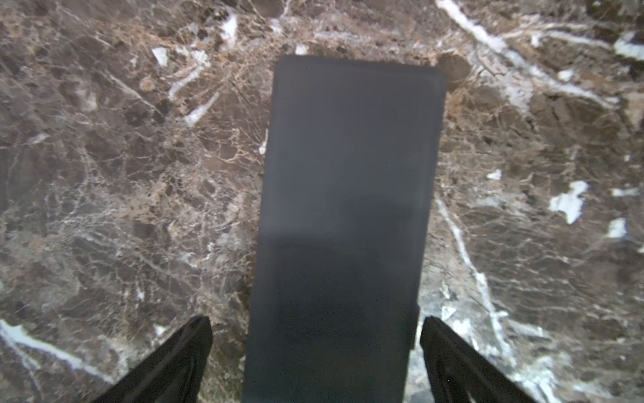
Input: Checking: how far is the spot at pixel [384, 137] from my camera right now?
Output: 8.7 centimetres
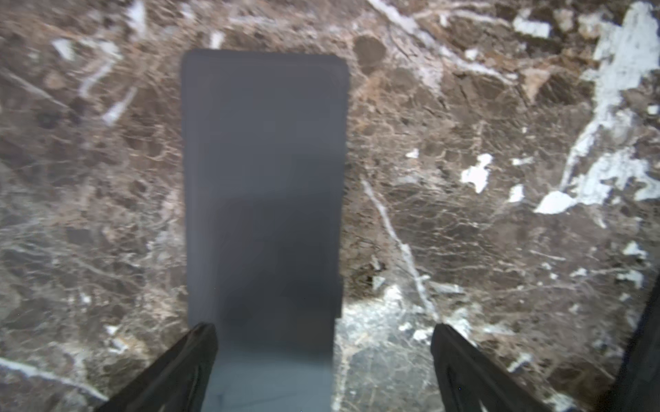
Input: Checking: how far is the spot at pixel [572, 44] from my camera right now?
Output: 11.4 centimetres
